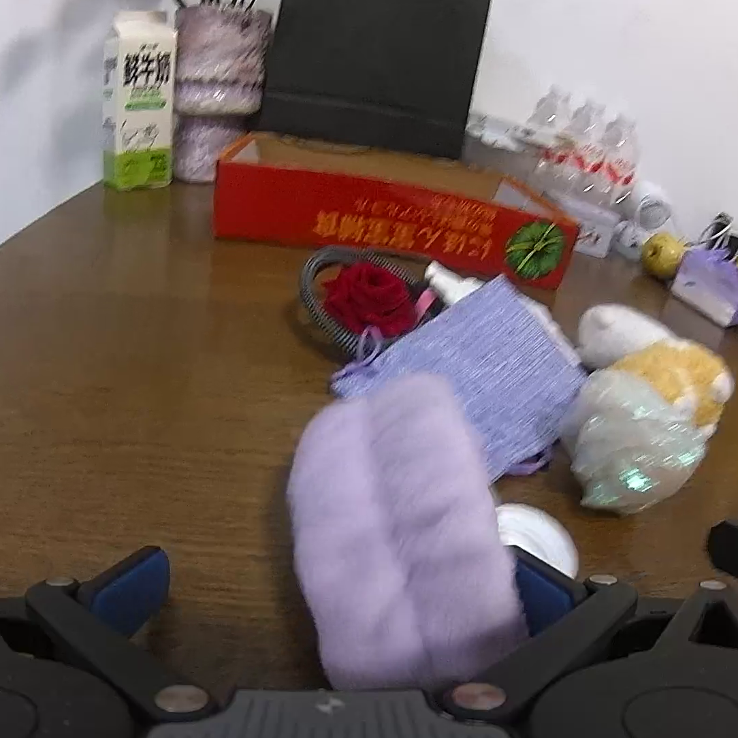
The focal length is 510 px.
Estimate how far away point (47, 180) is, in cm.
65.8
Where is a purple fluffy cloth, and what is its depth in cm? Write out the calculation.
Pixel: (404, 566)
Edges: (296, 568), (494, 512)
Size in the image = sqrt((494 - 296)^2 + (568 - 512)^2) = 206 px
Physical size: about 5.4 cm
Distance = focal length * physical size / size in the image = 510 * 5.4 / 206 = 13.4 cm
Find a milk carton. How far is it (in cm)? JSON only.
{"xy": [139, 52], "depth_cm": 43.3}
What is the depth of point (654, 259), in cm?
58.9
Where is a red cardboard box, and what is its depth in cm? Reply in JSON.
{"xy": [286, 190], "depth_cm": 38.3}
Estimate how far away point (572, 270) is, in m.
0.521
